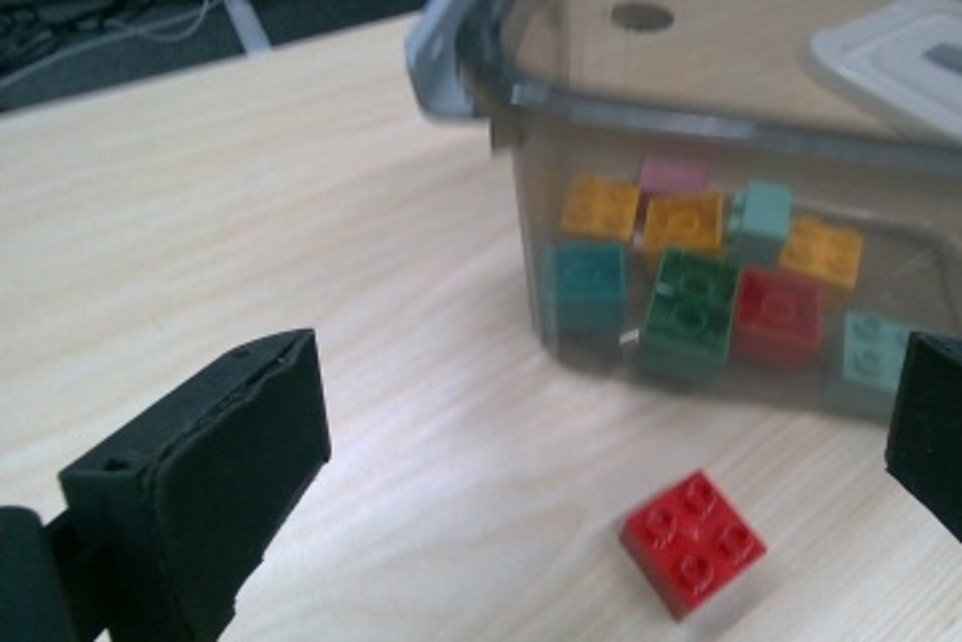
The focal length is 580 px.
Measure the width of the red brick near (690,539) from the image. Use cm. Probably around 3.4 cm.
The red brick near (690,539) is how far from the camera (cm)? 17.8 cm, roughly.
